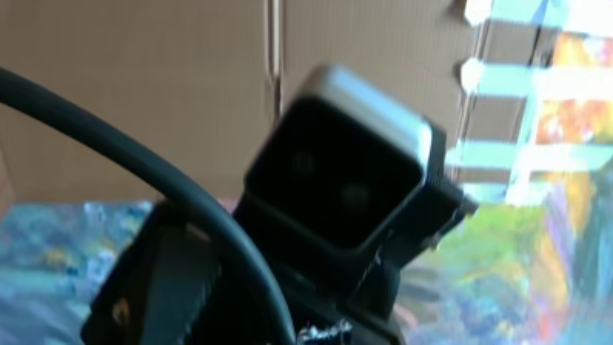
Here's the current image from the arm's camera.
Between the point at [458, 311] and the point at [495, 68], the one closer to the camera is the point at [495, 68].
The point at [476, 342] is at a depth of 1.153 m.
In camera coordinates, the point at [573, 136] has a depth of 0.879 m.
As the crow flies, the point at [573, 136] to the point at [458, 311] is 0.444 m.
